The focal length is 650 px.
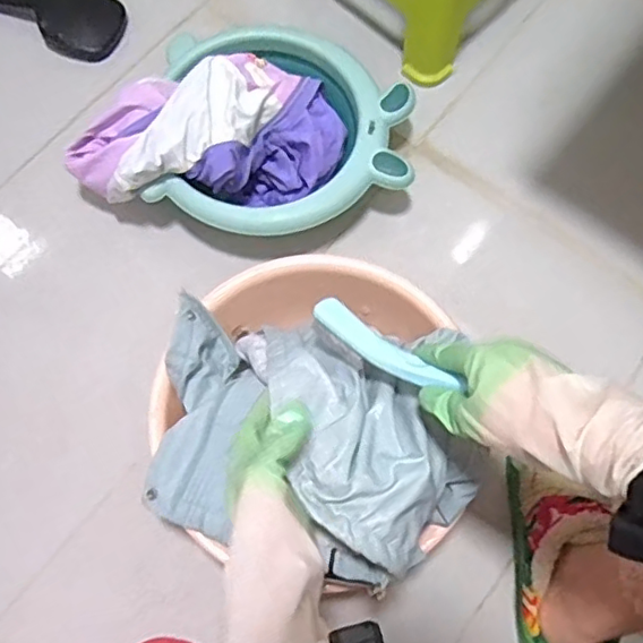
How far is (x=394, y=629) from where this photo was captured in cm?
70.8

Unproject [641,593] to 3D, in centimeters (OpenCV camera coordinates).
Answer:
(26.4, 22.5, 53.8)

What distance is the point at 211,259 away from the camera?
0.857 meters

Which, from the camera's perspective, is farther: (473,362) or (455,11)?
(455,11)

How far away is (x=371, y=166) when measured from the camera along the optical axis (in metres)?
0.789

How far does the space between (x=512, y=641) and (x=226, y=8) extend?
36.10 inches

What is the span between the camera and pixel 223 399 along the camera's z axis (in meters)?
0.669

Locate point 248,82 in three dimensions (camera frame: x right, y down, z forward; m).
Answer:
(-0.086, -0.281, 0.763)

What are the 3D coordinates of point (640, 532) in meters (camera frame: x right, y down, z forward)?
(0.201, 0.133, 0.411)

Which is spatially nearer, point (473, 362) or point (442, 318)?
point (473, 362)

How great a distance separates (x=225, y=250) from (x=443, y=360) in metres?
0.439

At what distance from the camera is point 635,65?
90.6 cm

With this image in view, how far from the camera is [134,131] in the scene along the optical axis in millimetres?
775

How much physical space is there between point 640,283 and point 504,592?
421mm

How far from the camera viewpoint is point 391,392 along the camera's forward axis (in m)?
0.582

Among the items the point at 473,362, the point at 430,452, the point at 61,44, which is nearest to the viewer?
the point at 473,362

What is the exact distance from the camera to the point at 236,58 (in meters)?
0.763

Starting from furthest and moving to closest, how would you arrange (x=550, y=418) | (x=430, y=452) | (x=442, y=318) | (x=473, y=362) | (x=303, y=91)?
1. (x=303, y=91)
2. (x=442, y=318)
3. (x=430, y=452)
4. (x=473, y=362)
5. (x=550, y=418)

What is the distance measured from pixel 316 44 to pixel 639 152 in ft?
1.642

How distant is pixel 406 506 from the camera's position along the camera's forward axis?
0.522 meters

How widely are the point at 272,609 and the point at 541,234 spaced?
62.1cm

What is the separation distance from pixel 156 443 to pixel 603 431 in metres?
0.435

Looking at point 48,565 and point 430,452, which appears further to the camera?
point 48,565
